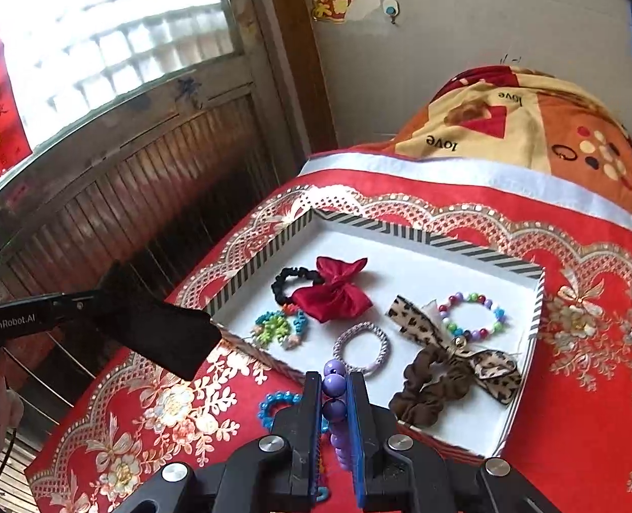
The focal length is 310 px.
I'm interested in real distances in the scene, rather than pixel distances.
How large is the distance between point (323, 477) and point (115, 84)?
0.618 meters

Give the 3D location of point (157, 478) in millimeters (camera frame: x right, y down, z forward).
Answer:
(-40, 52, 55)

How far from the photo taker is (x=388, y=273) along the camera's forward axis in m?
0.371

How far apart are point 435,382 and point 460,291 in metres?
0.125

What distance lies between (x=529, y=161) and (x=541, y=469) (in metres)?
0.409

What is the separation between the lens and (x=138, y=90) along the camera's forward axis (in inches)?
16.88

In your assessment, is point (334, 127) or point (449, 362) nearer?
point (449, 362)

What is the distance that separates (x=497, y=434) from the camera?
7.57 inches

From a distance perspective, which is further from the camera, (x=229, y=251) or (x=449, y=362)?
(x=229, y=251)

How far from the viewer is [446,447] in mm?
179

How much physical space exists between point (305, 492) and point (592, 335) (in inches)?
13.91

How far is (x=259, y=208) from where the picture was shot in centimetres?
55.5

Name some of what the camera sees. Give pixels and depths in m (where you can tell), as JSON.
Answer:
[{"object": "blue bead bracelet", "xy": [279, 407]}, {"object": "striped tray", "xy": [535, 308], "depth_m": 0.261}, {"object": "multicoloured bracelet", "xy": [474, 315]}, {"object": "red bow", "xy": [334, 294], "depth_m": 0.334}, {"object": "purple bead bracelet", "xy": [335, 402]}, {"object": "leopard-print scrunchie", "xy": [451, 373], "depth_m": 0.237}]

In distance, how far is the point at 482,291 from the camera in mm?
317

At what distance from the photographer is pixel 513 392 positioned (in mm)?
197

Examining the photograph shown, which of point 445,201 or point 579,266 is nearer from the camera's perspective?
point 579,266

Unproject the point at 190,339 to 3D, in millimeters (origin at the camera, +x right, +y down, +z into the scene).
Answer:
(-86, 54, 196)

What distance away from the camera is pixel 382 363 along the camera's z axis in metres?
0.277
